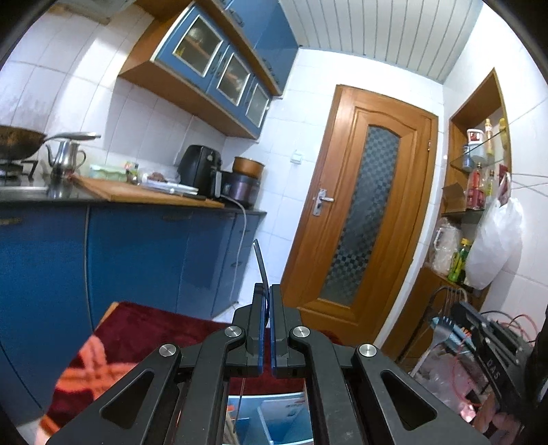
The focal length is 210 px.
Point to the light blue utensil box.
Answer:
[284, 416]

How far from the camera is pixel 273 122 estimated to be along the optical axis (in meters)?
1.51

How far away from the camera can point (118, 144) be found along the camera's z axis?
2.624 ft

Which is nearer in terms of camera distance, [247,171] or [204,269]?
[204,269]

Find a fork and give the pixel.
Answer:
[259, 260]

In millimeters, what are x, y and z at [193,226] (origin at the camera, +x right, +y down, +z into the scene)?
(-328, -34, 873)

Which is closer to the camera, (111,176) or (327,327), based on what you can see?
(111,176)

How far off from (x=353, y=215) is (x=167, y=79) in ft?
4.40

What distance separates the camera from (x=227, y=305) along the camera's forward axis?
153.3cm

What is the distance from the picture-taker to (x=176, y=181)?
1.02 metres

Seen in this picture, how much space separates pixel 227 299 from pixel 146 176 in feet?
3.38

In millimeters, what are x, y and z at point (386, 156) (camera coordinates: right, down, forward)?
(811, -538, 1232)

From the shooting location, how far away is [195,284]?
1025mm

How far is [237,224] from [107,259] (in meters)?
0.82

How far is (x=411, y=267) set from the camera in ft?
4.07

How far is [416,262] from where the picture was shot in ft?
4.00

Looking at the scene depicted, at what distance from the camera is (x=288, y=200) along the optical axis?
151.8 centimetres

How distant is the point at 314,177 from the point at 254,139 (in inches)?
23.15

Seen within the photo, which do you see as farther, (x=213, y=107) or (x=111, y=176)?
(x=213, y=107)
